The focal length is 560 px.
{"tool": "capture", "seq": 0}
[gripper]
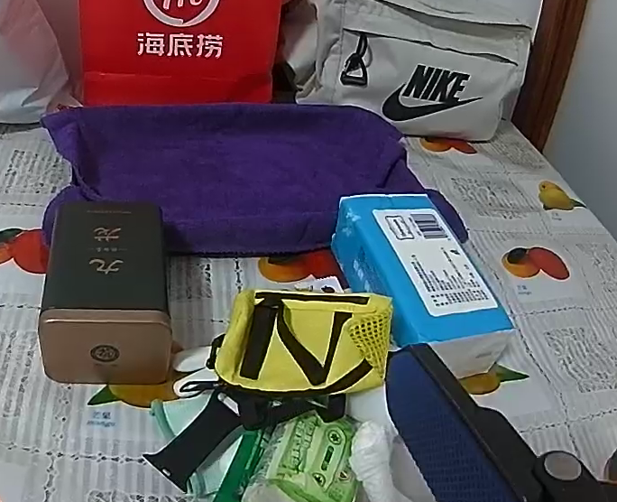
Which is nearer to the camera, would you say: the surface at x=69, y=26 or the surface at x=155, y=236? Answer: The nearer one is the surface at x=155, y=236.
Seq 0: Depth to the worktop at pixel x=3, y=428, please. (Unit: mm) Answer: The worktop at pixel x=3, y=428 sits about 292 mm away.
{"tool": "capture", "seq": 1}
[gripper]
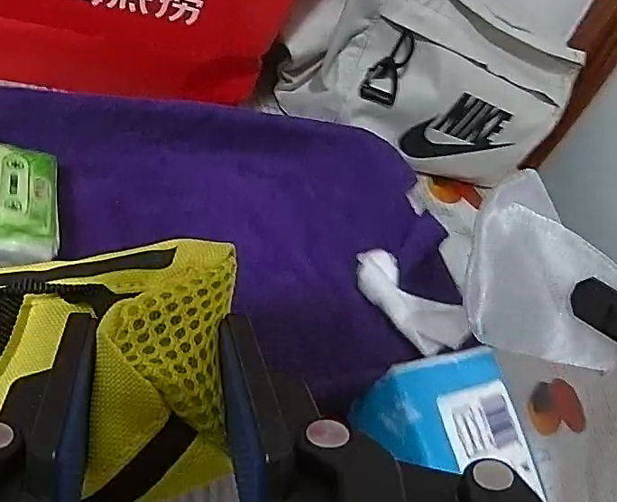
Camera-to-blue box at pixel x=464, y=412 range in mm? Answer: It's 281 mm away.
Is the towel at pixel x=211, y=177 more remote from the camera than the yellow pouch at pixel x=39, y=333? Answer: Yes
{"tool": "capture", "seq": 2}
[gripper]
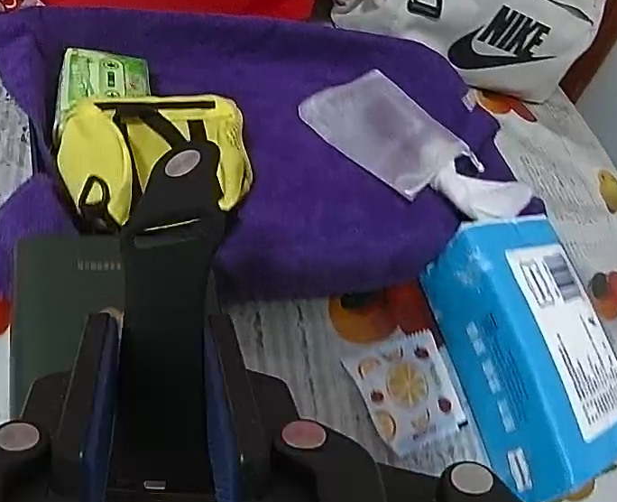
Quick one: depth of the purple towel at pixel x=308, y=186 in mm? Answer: Around 349 mm.
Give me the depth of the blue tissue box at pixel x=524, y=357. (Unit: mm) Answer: That's 270 mm.
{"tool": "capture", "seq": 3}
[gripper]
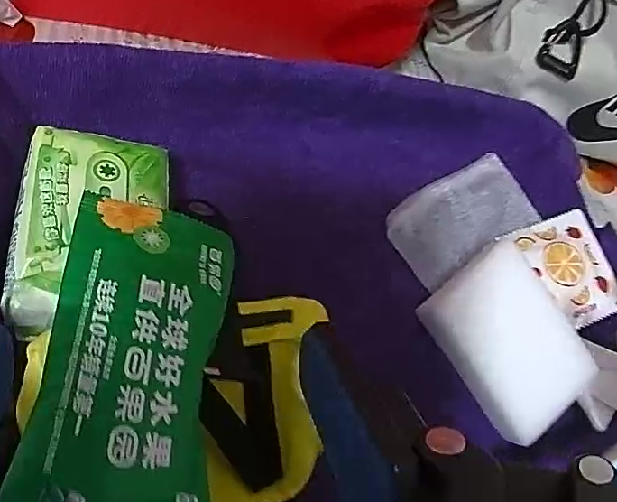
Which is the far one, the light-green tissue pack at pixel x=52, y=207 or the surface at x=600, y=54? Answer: Probably the surface at x=600, y=54.
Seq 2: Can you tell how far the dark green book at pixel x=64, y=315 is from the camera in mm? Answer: Roughly 178 mm.
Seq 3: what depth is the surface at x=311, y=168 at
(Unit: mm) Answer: I'd estimate 267 mm.
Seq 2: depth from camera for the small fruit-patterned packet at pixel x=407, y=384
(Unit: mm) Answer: The depth is 297 mm.
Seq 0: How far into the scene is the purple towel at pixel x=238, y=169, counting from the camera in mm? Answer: I'd say 565 mm.
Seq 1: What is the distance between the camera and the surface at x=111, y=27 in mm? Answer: 331 mm, roughly.
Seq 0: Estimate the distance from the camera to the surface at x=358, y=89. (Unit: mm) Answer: The depth is 653 mm.
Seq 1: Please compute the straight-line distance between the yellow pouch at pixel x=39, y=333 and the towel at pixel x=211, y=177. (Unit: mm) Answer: Somewhere around 276 mm.
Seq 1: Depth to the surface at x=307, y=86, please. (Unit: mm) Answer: Roughly 455 mm from the viewpoint.
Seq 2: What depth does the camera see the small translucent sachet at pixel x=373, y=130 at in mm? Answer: It's 392 mm away.
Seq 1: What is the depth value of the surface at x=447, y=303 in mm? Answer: Looks like 378 mm.
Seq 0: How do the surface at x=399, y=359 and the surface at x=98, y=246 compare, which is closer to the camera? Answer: That's the surface at x=399, y=359.
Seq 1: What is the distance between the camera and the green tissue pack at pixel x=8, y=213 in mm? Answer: Depth: 243 mm.
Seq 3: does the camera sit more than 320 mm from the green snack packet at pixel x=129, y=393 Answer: No
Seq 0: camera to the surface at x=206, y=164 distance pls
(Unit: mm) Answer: It's 559 mm away.
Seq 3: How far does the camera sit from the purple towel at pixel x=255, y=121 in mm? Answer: Its depth is about 254 mm.
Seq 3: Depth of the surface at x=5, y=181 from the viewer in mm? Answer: I'd say 171 mm.
